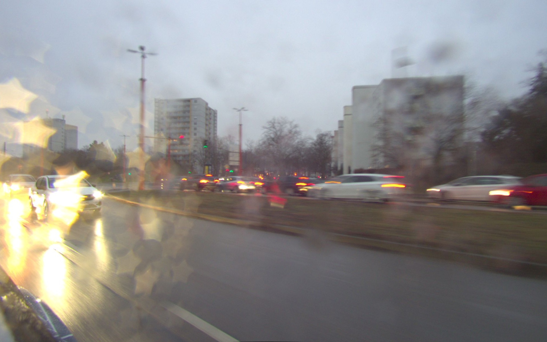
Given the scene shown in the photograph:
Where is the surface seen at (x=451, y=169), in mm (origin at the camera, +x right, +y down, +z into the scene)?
(20741, -83, 32439)

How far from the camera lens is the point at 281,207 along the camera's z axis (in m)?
12.9

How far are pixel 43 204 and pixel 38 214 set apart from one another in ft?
1.81

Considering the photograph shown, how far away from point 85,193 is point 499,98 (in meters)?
33.6

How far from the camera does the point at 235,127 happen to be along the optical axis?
43238 millimetres

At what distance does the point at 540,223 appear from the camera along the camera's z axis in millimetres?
7845

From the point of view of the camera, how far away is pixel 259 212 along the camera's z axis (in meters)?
10.0

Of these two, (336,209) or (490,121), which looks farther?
(490,121)

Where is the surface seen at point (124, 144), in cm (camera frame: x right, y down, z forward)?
(-3949, -671, 7774)

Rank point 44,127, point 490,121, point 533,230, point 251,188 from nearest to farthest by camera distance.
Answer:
point 533,230 < point 251,188 < point 490,121 < point 44,127

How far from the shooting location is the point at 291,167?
208 ft

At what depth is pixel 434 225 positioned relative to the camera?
820 centimetres

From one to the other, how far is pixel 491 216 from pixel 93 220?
1286 centimetres

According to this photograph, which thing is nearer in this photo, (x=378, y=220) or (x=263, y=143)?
(x=378, y=220)

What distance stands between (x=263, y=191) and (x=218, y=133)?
73.1 ft

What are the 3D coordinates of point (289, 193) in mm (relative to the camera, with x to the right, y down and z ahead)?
(1509, 1709, 21153)

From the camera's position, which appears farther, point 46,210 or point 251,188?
point 251,188

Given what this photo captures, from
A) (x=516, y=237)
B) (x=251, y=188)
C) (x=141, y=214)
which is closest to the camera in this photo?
(x=516, y=237)

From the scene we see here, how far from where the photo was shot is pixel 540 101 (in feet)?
95.4

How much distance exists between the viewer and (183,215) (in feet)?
33.1

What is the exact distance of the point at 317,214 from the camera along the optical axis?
10.3 meters

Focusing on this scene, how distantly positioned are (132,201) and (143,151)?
12.5 meters

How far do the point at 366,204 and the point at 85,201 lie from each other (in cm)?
1185
